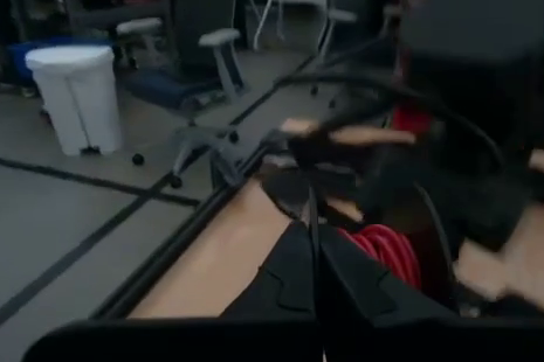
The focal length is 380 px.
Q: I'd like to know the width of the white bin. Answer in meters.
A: Roughly 0.39 m
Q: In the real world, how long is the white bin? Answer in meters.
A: Roughly 0.64 m
